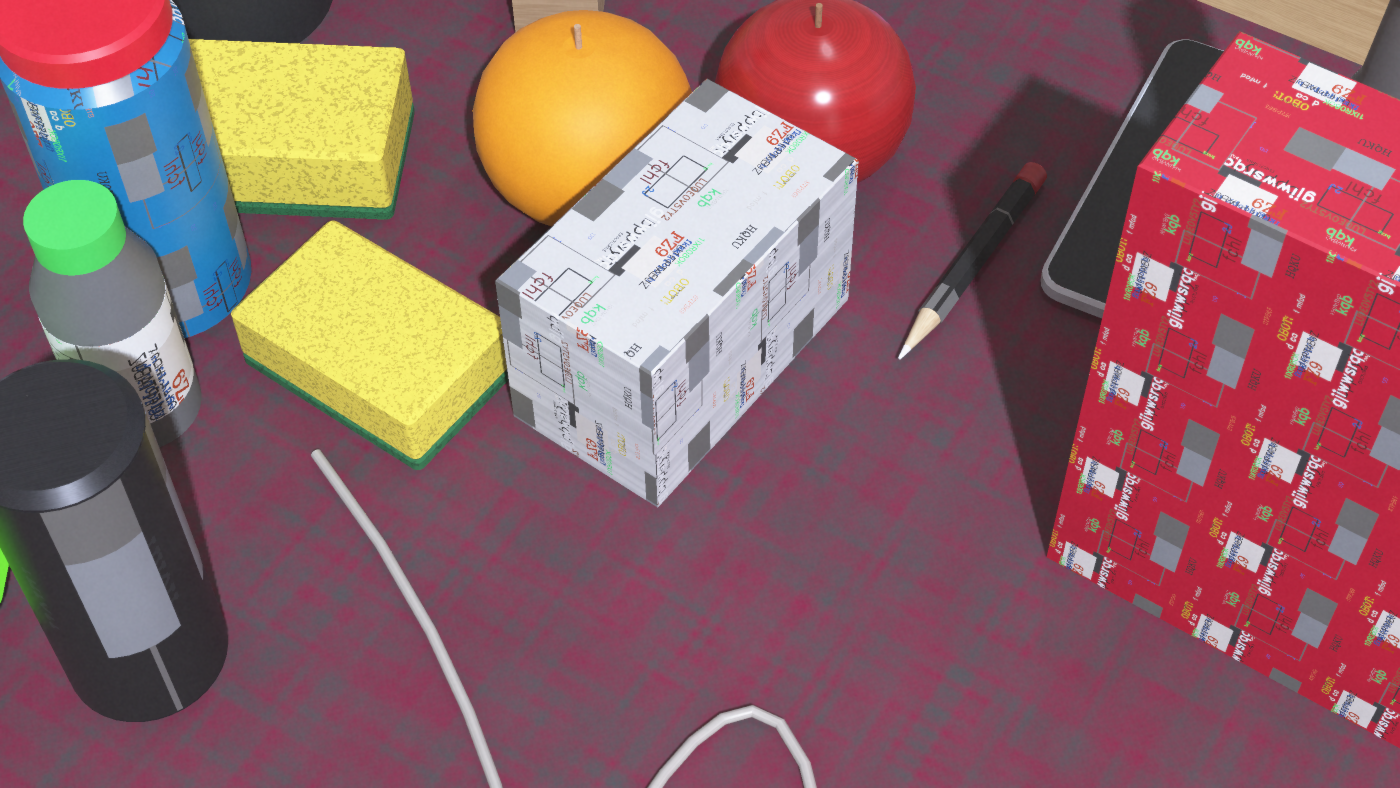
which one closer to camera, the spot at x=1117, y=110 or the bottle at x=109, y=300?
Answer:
the bottle at x=109, y=300
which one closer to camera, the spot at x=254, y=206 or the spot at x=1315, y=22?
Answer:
the spot at x=254, y=206
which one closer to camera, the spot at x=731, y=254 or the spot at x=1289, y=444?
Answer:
the spot at x=1289, y=444
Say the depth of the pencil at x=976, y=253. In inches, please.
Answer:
31 in
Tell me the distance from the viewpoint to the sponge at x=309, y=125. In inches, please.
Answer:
31 in
